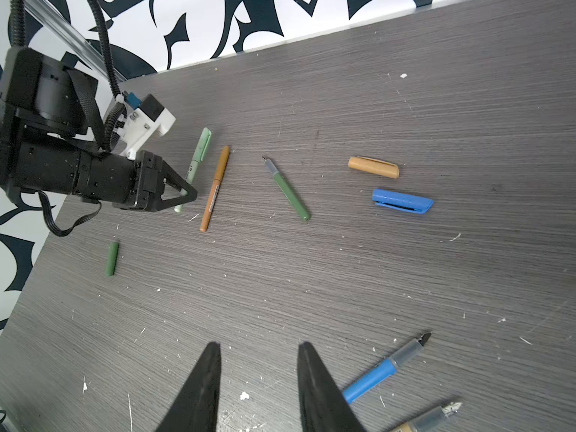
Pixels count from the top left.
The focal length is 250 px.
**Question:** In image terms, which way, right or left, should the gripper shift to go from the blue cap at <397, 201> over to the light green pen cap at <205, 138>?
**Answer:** left

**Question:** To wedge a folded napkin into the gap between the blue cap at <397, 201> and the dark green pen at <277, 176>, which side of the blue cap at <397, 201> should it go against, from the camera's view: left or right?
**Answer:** left

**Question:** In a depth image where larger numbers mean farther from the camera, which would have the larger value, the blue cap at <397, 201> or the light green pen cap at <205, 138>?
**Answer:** the light green pen cap

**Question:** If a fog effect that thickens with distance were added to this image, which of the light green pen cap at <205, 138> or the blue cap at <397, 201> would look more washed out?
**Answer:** the light green pen cap

